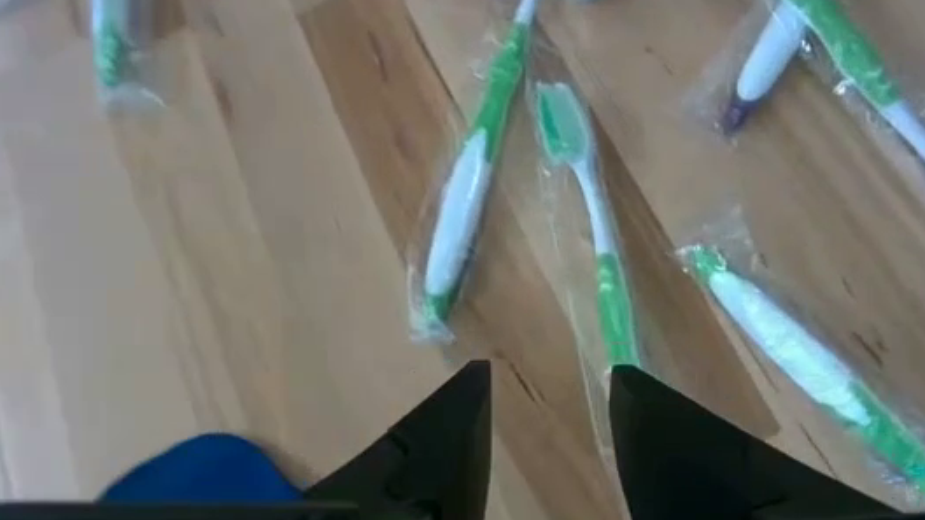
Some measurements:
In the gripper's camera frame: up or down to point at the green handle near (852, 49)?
up
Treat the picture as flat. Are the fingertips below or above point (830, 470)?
above
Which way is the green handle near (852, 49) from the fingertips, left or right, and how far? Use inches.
right by 4.3 inches
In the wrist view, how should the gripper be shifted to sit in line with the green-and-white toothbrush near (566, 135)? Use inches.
right by 0.5 inches, up by 1.6 inches
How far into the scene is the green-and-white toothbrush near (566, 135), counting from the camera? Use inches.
8.1 inches
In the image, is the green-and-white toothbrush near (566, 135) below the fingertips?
no
